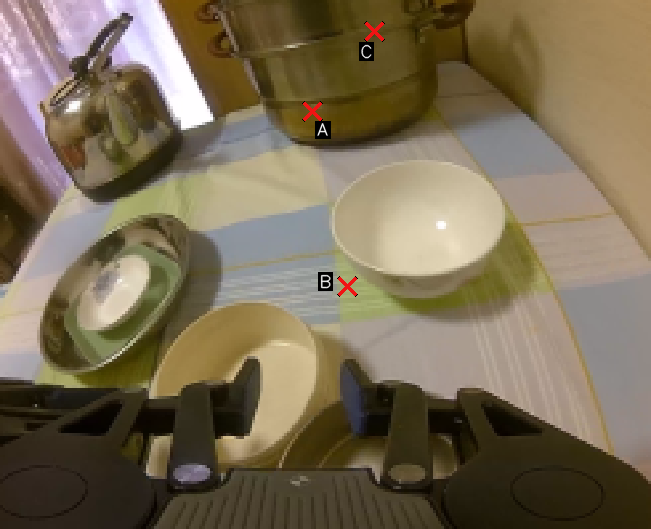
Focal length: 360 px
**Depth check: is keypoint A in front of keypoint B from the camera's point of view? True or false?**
false

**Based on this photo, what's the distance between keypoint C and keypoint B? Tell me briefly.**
Approximately 26.8 cm.

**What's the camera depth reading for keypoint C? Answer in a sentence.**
It's roughly 33.0 cm from the lens.

